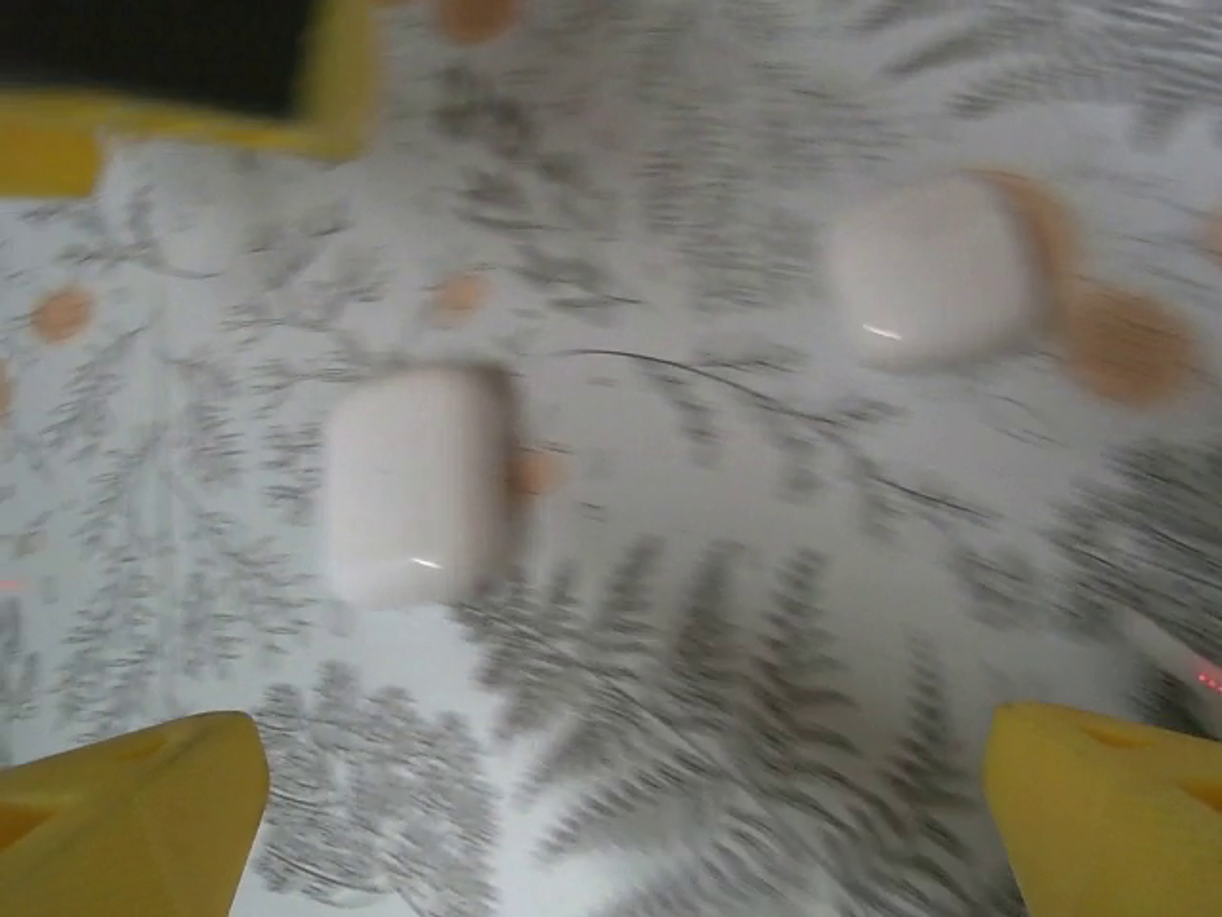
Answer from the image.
Question: Tell me how wide the white charging case near column 413, row 501 is. Measure in cm. Tell me briefly.
Answer: Approximately 4.8 cm.

Question: Need depth of the white charging case near column 413, row 501 from the camera. Measure in cm. Tell me briefly.
Answer: Around 19.1 cm.

